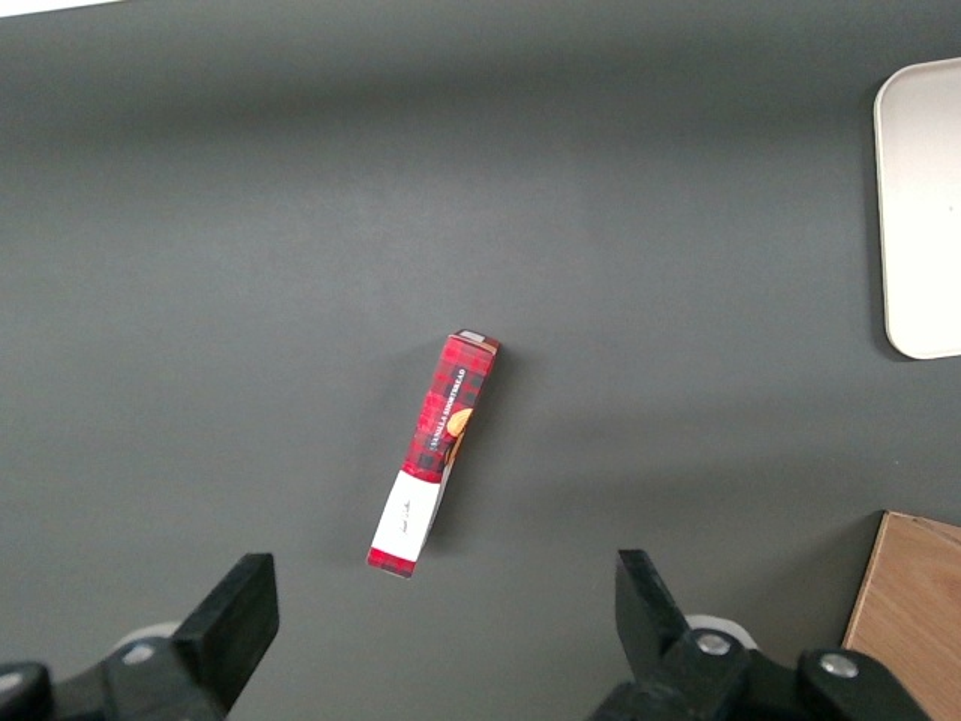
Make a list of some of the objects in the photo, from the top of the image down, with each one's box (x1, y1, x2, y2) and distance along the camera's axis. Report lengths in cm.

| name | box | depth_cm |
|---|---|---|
| white plastic tray | [875, 59, 961, 359] | 52.7 |
| red plaid box | [368, 330, 500, 577] | 48.3 |
| brown wooden block | [844, 512, 961, 721] | 51.8 |

